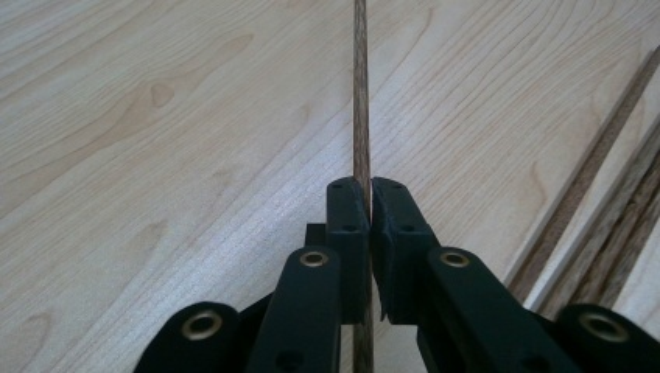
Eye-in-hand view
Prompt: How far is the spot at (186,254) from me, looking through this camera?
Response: Approximately 5.3 in.

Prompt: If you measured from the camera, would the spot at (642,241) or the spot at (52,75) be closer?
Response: I'd say the spot at (642,241).

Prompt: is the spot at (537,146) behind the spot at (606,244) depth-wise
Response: yes

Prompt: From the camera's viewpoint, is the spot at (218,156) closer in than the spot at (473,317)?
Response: no

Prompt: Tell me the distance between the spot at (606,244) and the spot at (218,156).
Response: 6.5 in

